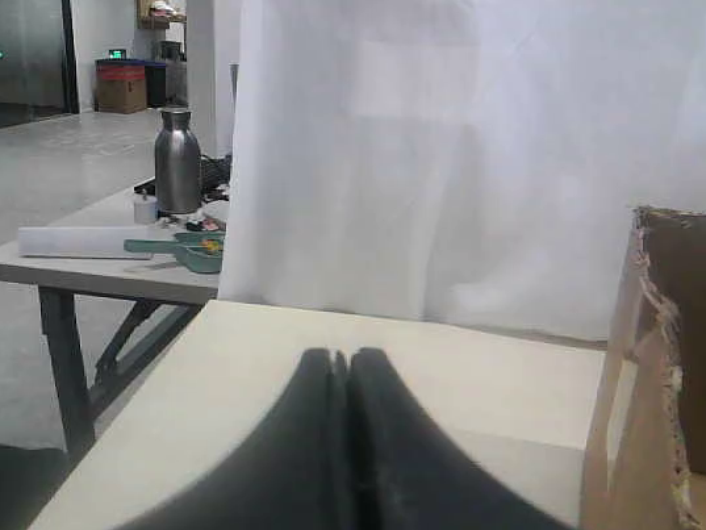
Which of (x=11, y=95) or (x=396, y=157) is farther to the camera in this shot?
(x=11, y=95)

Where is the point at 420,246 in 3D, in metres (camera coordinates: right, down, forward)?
(0.069, -0.019, 0.666)

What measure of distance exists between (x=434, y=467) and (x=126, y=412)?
1.574ft

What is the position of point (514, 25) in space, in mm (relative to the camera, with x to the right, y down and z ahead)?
(149, -220, 595)

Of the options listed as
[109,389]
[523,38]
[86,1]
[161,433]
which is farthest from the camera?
[86,1]

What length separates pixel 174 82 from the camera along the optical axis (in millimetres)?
3493

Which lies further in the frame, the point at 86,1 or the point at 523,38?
the point at 86,1

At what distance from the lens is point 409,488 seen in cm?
7.0

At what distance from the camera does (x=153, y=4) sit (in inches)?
138.64

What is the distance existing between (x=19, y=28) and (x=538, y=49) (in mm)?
3669

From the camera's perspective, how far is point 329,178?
0.650m

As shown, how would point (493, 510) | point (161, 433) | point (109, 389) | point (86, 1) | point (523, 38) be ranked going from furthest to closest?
point (86, 1)
point (109, 389)
point (523, 38)
point (161, 433)
point (493, 510)

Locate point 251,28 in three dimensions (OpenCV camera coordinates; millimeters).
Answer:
(-91, -212, 578)

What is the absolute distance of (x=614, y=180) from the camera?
0.622 meters

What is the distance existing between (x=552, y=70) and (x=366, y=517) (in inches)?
23.66

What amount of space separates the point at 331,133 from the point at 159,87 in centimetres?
319.4

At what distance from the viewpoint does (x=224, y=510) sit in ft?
0.214

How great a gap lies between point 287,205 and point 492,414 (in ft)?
0.930

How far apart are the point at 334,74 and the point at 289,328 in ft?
0.833

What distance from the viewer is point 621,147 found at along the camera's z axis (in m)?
0.612

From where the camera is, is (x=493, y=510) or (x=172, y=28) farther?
(x=172, y=28)

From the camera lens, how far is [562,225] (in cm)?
64.0

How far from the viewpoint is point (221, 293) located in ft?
2.231
